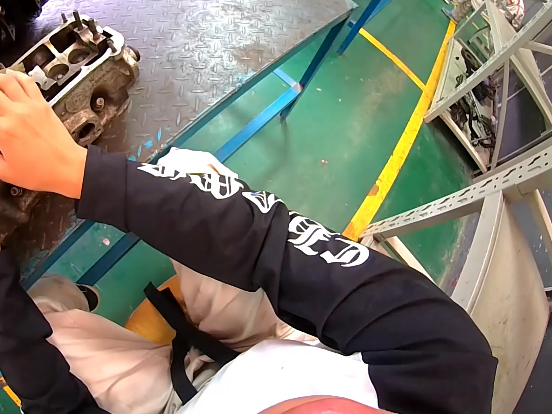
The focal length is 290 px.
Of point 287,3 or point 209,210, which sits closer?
point 209,210

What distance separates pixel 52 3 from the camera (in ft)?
1.269

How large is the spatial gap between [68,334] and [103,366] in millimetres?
68

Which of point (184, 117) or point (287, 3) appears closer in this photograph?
point (184, 117)

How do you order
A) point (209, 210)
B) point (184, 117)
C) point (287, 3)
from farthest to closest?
point (287, 3) > point (184, 117) > point (209, 210)

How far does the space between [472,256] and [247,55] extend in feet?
2.064

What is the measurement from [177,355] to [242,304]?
0.164 metres

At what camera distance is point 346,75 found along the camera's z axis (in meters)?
1.501

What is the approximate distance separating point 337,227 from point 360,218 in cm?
14.3

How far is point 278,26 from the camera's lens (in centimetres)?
52.8

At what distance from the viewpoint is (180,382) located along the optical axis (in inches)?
14.96

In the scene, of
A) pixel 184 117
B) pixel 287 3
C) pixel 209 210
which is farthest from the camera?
pixel 287 3

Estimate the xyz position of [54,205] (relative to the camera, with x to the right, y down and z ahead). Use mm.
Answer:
(-319, 3, 328)

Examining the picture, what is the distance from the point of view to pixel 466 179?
165.2cm

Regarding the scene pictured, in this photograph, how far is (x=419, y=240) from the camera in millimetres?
1365

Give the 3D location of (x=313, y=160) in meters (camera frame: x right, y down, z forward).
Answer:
(0.171, -0.204, 1.269)

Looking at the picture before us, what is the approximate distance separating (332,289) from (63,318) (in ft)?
1.179

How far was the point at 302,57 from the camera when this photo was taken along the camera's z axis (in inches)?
52.25

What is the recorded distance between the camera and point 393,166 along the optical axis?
142.1 cm

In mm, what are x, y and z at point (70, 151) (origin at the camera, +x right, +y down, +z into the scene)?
(-190, -52, 215)

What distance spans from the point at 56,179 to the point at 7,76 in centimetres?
11.9

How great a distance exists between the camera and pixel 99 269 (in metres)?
0.708
